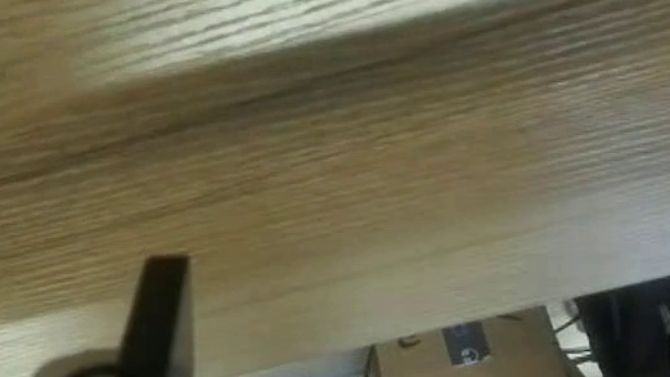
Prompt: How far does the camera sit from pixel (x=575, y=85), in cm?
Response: Roughly 26.2 cm.

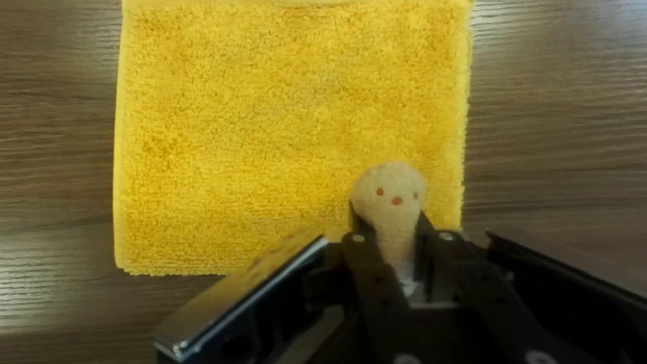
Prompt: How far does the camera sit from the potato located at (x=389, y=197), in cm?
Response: Roughly 14.2 cm.

